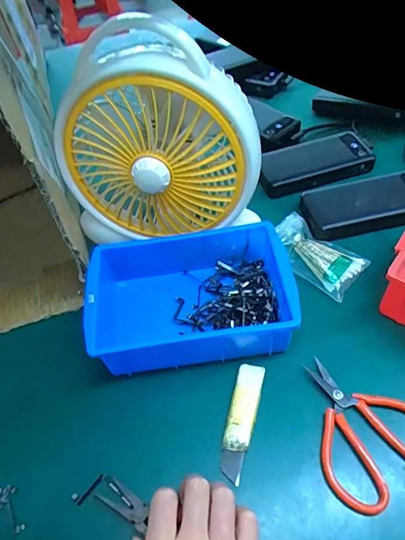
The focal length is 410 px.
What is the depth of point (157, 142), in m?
0.392
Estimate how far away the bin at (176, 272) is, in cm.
42.4
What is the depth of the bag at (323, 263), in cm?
47.4
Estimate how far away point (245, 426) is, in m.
0.374
